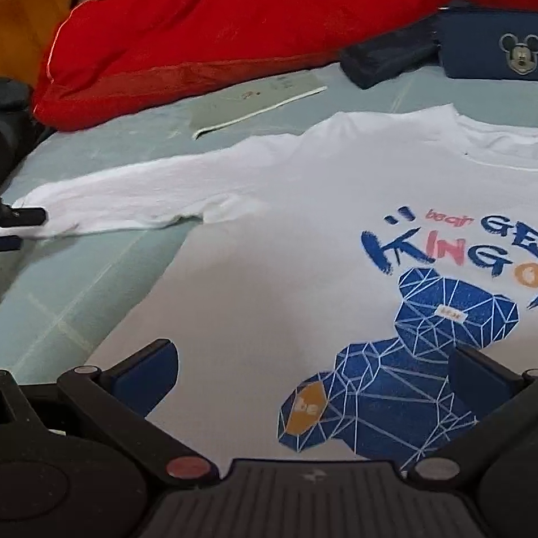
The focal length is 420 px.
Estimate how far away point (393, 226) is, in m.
0.265
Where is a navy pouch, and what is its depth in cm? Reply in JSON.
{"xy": [521, 49], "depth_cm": 37.6}
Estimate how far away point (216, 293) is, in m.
0.268
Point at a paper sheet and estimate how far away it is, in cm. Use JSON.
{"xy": [255, 100], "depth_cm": 55.2}
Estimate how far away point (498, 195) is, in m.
0.257
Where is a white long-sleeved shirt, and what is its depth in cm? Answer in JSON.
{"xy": [442, 210], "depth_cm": 26.1}
